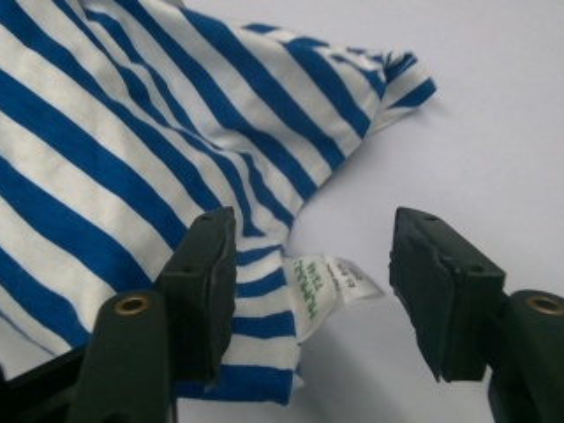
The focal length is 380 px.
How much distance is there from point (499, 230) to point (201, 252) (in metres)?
0.13

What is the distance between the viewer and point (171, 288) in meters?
0.07

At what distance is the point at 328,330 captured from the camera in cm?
14.1

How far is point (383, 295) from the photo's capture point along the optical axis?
0.14m

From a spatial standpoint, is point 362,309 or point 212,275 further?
point 362,309

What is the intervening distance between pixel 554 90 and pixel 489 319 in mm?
184

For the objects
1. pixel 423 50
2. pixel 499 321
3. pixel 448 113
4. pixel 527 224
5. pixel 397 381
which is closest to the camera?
pixel 499 321

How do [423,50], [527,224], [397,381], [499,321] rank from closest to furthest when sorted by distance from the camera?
[499,321]
[397,381]
[527,224]
[423,50]

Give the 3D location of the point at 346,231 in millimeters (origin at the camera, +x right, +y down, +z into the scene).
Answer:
(27, 9, 162)

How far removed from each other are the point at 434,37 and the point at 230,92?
0.14 metres

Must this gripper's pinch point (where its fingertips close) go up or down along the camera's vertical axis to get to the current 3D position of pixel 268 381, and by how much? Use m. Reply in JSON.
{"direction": "down", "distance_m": 0.046}

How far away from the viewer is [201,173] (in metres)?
0.15

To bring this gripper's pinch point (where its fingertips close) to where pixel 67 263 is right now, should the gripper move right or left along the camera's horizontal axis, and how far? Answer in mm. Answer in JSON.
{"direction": "left", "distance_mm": 80}

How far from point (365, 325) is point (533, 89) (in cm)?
15.7

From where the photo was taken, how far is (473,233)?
6.15 inches

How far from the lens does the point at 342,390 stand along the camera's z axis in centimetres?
12.9

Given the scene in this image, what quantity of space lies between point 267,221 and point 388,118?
0.08 metres

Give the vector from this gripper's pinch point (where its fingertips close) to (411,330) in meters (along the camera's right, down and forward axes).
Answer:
(0.038, 0.036, 0.025)

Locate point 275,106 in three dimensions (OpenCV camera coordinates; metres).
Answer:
(-0.003, -0.047, 0.170)

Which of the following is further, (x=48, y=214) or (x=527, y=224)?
(x=527, y=224)

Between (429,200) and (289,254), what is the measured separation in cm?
6.5

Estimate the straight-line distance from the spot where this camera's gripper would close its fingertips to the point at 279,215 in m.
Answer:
0.06

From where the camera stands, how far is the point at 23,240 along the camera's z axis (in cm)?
12.8

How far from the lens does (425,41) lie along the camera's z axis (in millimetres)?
229

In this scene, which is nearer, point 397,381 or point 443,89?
point 397,381

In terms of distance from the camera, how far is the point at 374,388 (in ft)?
0.42

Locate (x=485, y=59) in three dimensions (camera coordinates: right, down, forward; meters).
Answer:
(0.115, -0.086, 0.215)
